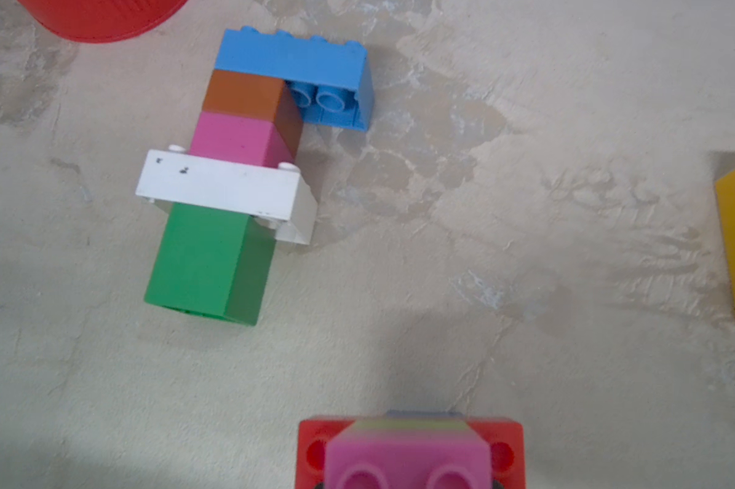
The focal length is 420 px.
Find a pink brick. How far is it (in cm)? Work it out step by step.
Location: (245, 140)
Endpoints: (239, 162), (247, 117)
Apparent span = sqrt((247 - 239)^2 + (162 - 117)^2) = 46 px
Actual span ≈ 1.9 cm
Distance from the camera = focal length * actual span / apparent span = 420 * 1.9 / 46 = 17.3 cm
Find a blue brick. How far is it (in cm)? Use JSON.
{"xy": [323, 69], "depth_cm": 17.9}
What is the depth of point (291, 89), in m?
0.187
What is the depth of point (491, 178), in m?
0.203
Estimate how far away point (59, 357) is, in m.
0.187
